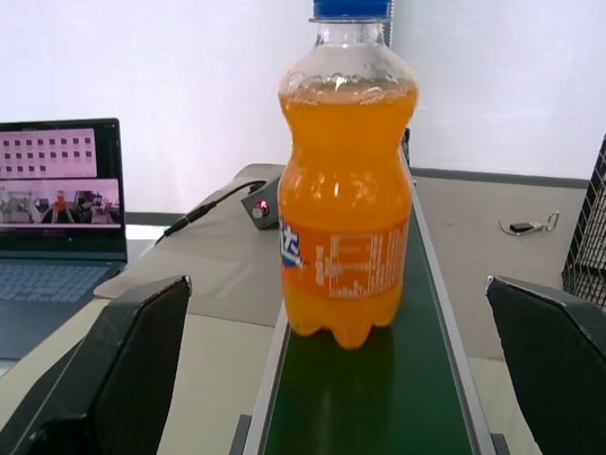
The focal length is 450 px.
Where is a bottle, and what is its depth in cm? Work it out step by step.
Position in the image: (347, 189)
Endpoints: (345, 348), (349, 20)
Size in pixels = √((349 - 345)² + (348 - 20)²) = 328 px
True size ≈ 14.0 cm
Depth = focal length × true size / size in pixels = 450 × 14.0 / 328 = 19.2 cm
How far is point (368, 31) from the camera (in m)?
0.180
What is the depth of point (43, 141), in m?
0.689
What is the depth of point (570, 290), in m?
0.378
